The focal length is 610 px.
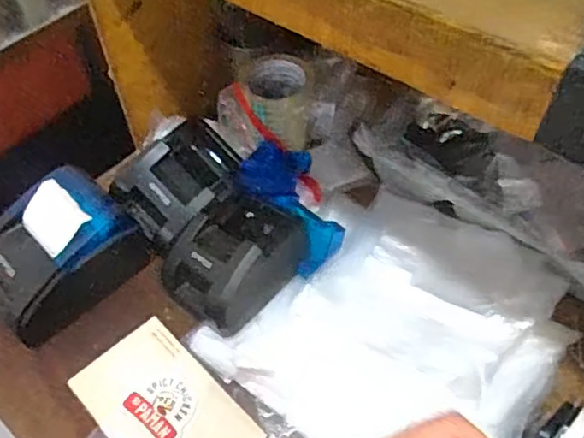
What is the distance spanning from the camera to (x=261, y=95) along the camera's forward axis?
0.784 metres

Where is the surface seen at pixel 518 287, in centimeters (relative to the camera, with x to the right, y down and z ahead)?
(24.2, 7.4, 66.6)

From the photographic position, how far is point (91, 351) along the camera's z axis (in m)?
0.674

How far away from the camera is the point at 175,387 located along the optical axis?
0.590 metres

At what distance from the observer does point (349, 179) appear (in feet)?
2.605

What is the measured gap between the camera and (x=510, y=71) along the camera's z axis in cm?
37.5

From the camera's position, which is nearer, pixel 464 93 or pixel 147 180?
pixel 464 93

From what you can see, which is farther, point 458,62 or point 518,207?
point 518,207

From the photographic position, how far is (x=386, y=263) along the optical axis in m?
0.696

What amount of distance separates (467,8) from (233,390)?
445mm

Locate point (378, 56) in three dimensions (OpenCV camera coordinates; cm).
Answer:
(6.1, -11.6, 43.9)

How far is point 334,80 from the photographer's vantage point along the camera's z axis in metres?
0.771

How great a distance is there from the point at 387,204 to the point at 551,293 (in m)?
0.209

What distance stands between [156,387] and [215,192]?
24.0cm

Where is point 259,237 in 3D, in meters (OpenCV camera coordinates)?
(-0.039, 0.022, 0.718)

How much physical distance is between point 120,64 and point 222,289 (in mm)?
336

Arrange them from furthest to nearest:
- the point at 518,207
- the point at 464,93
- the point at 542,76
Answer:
the point at 518,207 → the point at 464,93 → the point at 542,76

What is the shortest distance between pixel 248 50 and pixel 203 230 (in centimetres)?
24.1

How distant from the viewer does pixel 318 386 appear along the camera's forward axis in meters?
0.637

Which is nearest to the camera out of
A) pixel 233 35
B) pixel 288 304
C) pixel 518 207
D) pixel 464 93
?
pixel 464 93

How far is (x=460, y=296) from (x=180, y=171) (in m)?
0.348

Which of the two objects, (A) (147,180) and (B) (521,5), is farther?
(A) (147,180)

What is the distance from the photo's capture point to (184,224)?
713 mm
